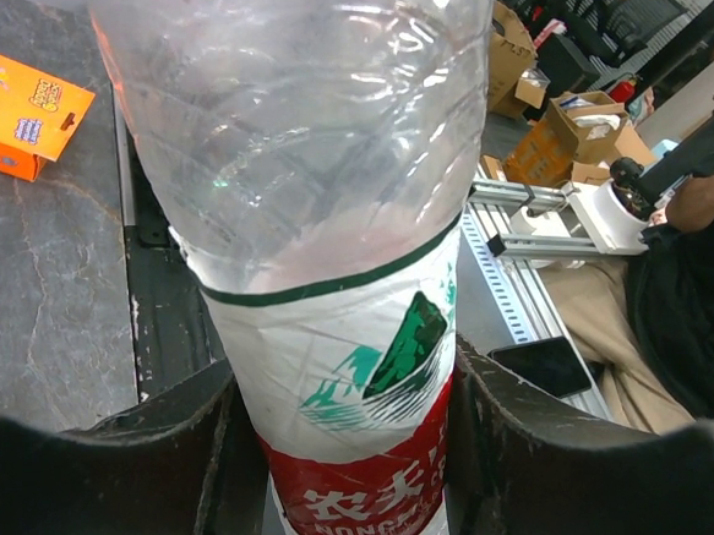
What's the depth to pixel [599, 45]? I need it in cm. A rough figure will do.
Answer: 344 centimetres
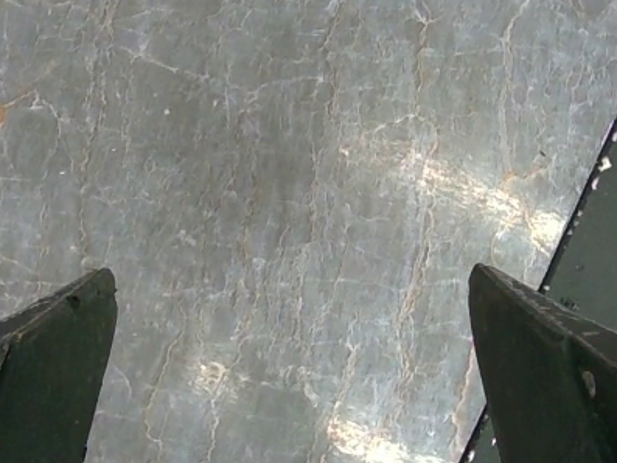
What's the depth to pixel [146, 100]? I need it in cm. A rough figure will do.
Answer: 32 centimetres
